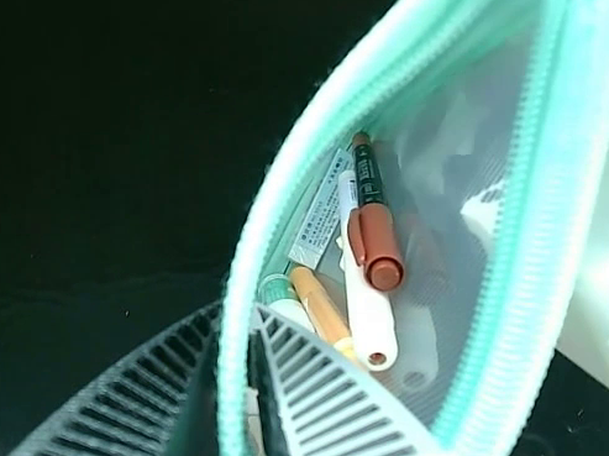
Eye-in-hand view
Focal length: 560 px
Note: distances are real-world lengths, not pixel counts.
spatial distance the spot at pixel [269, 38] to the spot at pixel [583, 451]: 26.0cm
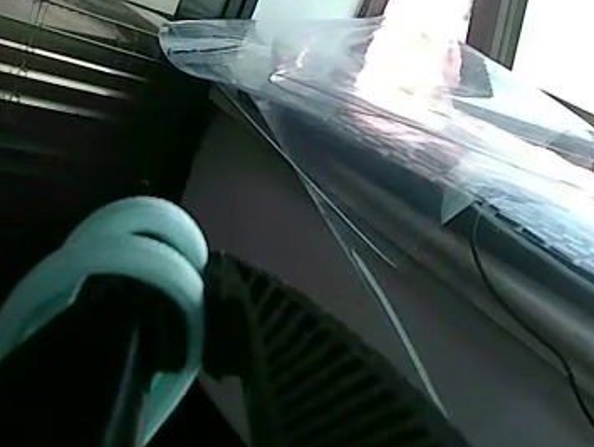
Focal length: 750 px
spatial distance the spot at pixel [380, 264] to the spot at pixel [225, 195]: 22.6cm
